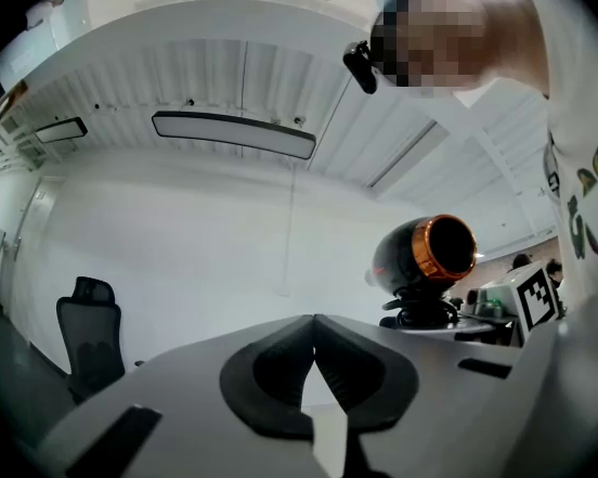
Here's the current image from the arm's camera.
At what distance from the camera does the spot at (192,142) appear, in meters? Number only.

1.35

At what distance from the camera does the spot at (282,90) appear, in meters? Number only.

0.91

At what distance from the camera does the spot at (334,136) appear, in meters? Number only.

1.22

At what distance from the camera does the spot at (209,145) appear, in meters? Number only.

1.40

